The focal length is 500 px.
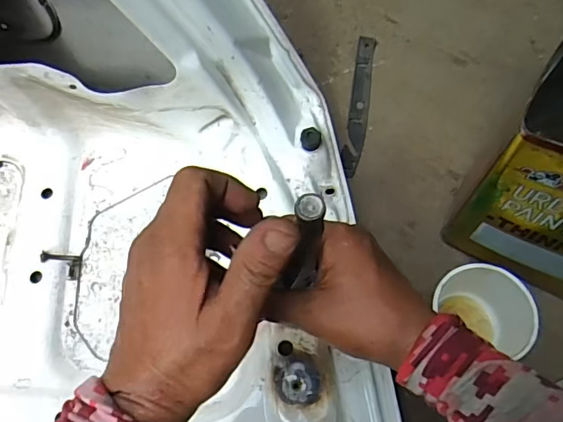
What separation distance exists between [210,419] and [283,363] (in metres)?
0.089

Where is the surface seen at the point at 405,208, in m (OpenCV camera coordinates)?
(0.151, -0.003, 0.609)

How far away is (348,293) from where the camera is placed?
31.5 centimetres

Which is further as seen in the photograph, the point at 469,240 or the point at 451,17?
the point at 451,17

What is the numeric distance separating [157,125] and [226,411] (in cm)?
31.9

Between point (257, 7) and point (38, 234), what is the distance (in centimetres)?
35.4

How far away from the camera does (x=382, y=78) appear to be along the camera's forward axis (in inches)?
26.82

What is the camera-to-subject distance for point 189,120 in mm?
568

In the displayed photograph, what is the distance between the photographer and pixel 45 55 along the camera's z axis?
1.904ft

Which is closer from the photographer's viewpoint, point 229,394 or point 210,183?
point 210,183

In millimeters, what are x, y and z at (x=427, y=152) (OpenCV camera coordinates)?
(186, -75, 642)

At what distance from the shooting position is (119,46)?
588 millimetres

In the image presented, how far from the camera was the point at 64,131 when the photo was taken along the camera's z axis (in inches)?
23.85

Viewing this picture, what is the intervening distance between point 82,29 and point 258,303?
459mm

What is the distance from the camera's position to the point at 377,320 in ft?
1.002

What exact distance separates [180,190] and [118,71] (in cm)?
41.1

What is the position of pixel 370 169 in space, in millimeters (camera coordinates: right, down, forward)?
(112, -52, 629)

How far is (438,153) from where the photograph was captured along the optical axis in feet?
2.099

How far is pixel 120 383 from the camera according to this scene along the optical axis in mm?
241

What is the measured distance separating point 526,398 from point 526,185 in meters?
0.205

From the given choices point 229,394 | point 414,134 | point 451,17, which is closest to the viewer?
point 229,394

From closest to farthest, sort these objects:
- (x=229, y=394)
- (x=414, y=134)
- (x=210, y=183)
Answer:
(x=210, y=183) → (x=229, y=394) → (x=414, y=134)

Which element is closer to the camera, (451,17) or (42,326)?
(42,326)
